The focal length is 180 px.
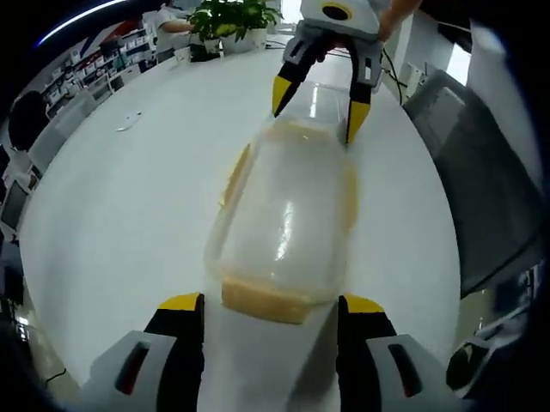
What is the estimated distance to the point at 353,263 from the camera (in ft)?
0.445

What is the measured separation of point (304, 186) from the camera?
0.171 meters

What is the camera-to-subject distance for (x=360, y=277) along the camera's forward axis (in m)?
0.129

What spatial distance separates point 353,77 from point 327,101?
0.145 meters

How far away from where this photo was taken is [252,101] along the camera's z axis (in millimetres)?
259

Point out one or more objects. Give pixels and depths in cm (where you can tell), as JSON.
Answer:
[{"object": "yellow latch", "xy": [262, 300], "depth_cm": 11.3}, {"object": "grey chair", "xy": [481, 172]}, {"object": "white desk", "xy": [129, 206], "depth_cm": 16.3}, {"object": "clear container", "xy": [284, 227]}]

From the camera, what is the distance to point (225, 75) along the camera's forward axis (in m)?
0.345

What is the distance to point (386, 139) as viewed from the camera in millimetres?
220

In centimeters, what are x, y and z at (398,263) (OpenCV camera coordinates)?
(11.7, 4.7, 13.3)

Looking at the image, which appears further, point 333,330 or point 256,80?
point 256,80

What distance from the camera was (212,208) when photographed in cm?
16.1

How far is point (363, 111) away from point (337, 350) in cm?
21.4

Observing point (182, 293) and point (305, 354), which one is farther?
point (182, 293)

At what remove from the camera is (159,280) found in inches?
5.01

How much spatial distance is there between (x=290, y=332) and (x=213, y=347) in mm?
59

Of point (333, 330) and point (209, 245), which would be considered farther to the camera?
point (209, 245)

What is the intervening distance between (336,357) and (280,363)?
43 millimetres

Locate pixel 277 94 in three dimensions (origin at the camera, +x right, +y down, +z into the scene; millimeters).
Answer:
(6, -129, 169)
